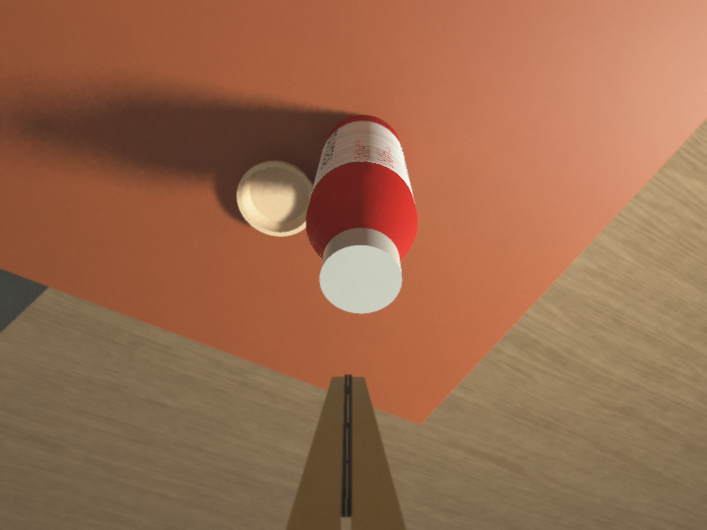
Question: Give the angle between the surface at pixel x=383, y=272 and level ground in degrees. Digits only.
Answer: 0

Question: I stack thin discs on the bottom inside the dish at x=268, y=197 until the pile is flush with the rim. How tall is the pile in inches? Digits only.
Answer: 0.4

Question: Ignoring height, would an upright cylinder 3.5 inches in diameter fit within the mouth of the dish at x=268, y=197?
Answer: no

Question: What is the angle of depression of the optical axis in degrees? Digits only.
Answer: 58

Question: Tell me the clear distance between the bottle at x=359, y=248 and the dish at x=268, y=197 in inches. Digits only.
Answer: 0.4

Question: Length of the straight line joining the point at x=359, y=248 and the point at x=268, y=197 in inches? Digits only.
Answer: 6.2

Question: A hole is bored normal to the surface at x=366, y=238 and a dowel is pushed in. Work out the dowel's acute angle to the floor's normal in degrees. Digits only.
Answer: 90

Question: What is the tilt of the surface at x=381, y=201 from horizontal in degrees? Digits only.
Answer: 67

